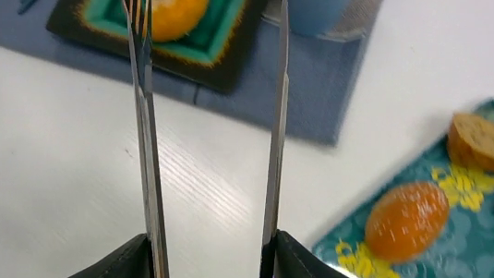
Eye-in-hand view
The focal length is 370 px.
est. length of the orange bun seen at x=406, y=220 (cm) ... 7.8
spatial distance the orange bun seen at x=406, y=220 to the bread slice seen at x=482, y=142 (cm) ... 9.8
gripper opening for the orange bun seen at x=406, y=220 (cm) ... 5.4
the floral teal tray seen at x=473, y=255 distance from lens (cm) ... 33.3
